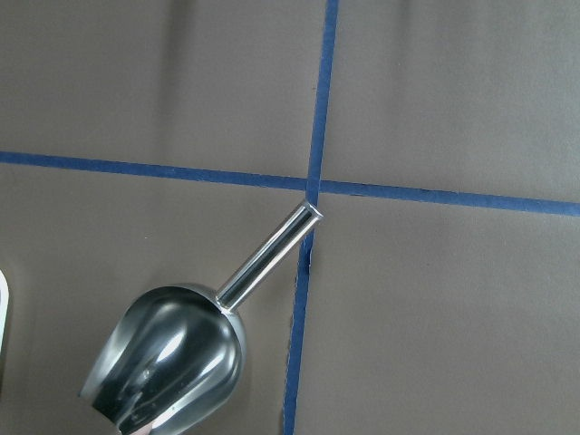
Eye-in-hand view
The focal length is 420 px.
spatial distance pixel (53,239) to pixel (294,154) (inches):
8.5
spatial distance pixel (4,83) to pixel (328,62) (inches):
11.2
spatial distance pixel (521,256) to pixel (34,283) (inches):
15.6
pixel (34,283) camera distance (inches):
13.9
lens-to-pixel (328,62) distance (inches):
13.6
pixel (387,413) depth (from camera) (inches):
12.7
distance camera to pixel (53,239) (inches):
14.0
